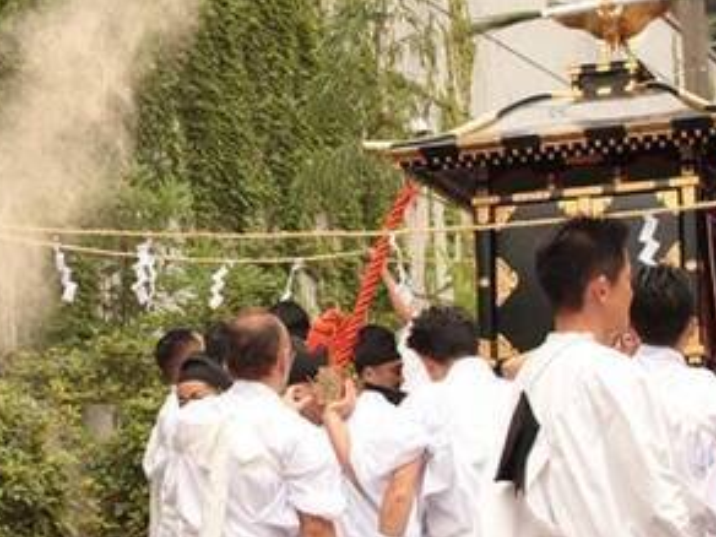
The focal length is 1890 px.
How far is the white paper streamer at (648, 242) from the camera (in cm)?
1130.9
